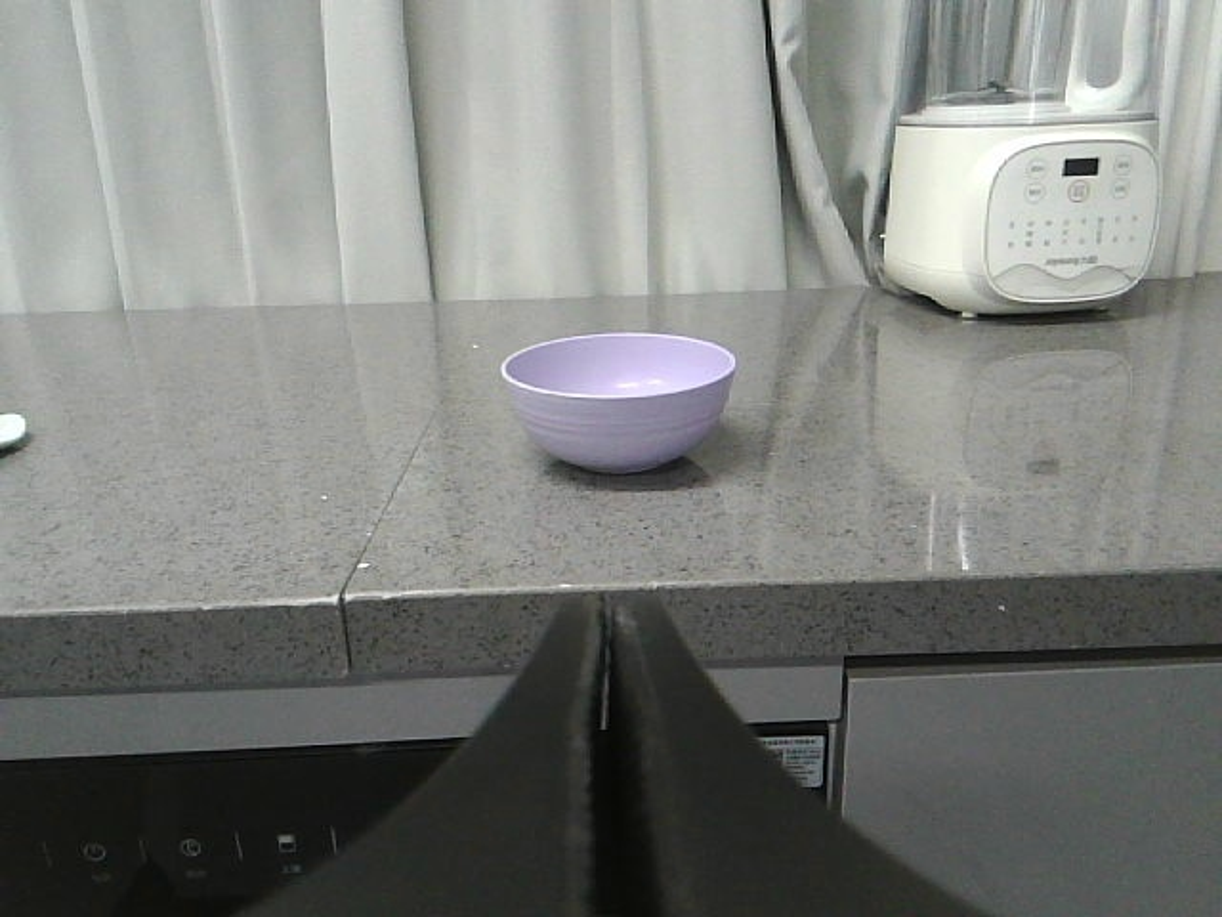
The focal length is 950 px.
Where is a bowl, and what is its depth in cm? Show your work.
Pixel: (608, 402)
Opposite edges: (512, 403), (724, 403)
Apparent span = 724 - 512 = 212 px
Physical span ≈ 11.5 cm
Depth = focal length · physical span / apparent span = 950 · 11.5 / 212 = 51.5 cm
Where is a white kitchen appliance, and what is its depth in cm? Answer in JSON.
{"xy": [1024, 161], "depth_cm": 78.0}
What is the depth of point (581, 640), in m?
0.102
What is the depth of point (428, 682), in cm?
44.2
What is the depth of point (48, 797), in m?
0.465
